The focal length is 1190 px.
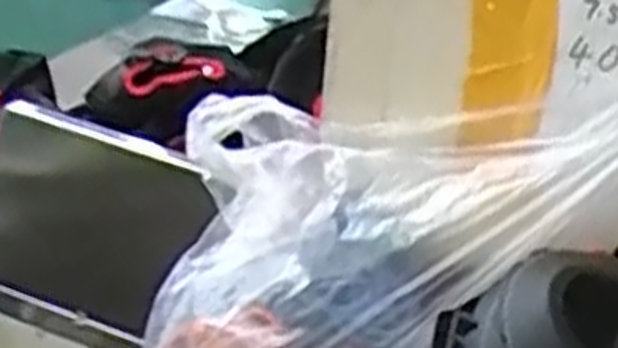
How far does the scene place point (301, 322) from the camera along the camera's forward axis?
0.807m

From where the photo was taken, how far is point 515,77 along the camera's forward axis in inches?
30.52

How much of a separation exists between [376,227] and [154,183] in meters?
0.664

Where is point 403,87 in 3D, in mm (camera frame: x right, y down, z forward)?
(65, -59, 811)

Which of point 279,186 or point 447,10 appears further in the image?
point 279,186

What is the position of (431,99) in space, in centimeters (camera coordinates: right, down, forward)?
(8.4, -5.0, 80.8)

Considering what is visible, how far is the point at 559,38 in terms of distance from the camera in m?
0.754

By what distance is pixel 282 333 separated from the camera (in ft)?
2.681

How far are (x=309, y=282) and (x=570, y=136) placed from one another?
20.4 centimetres

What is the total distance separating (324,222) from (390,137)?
7.5cm

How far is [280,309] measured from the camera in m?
0.815

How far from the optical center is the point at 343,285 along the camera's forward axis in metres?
0.795

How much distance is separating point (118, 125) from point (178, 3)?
611 millimetres

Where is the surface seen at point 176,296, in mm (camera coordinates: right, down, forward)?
(-103, 96, 930)

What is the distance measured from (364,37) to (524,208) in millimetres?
167

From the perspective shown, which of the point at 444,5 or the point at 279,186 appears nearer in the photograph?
the point at 444,5

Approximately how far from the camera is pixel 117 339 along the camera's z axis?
118.9 cm

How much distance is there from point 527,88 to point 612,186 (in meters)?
0.089

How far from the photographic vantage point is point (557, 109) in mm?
771

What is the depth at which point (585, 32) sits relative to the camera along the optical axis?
29.13 inches
